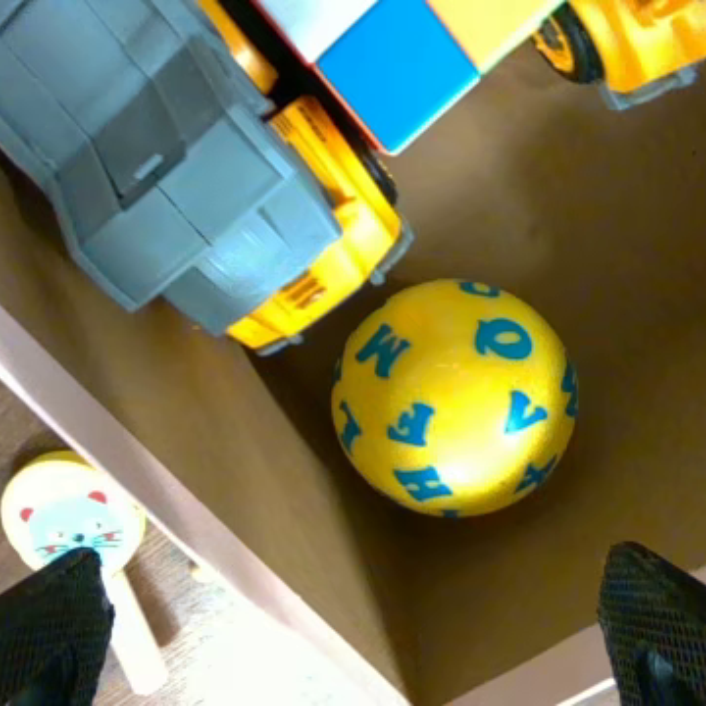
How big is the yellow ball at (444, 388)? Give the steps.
Physical span ≈ 6.3 cm
Opposite edges: (371, 315), (540, 484)
Span in pixels = √((540 − 371)² + (484 − 315)²) = 239 px
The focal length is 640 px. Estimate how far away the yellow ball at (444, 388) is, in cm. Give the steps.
Depth = focal length × physical span ÷ span in pixels = 640 × 6.3 ÷ 239 = 16.9 cm
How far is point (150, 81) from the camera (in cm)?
12.1
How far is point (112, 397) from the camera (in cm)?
11.5
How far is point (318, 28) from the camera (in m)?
0.131
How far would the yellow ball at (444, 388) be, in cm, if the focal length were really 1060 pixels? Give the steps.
Depth = focal length × physical span ÷ span in pixels = 1060 × 6.3 ÷ 239 = 27.9 cm
